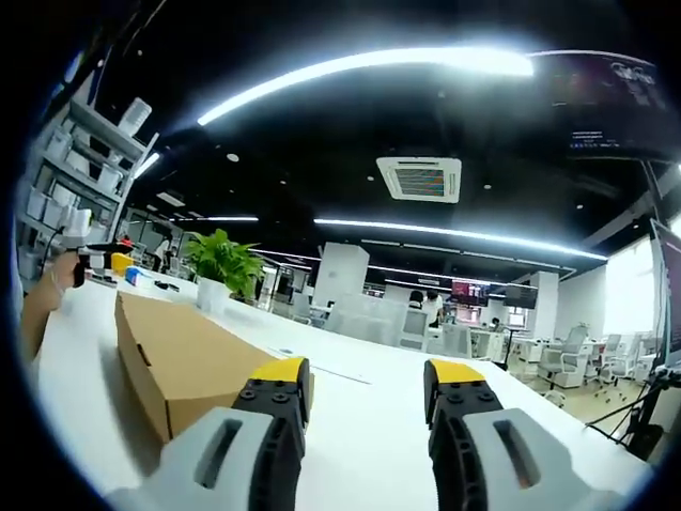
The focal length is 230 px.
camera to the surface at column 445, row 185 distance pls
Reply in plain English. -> The range from the camera to the surface at column 445, row 185 is 239.7 centimeters.
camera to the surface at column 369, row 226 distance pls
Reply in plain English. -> The range from the camera to the surface at column 369, row 226 is 443.4 centimeters.
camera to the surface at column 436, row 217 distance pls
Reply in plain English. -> The range from the camera to the surface at column 436, row 217 is 352.0 centimeters.
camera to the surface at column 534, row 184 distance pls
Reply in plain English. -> The range from the camera to the surface at column 534, row 184 is 197.7 centimeters.
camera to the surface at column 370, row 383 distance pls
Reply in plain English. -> The range from the camera to the surface at column 370, row 383 is 44.3 centimeters.
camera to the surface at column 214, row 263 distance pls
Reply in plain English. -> The range from the camera to the surface at column 214, row 263 is 77.6 centimeters.
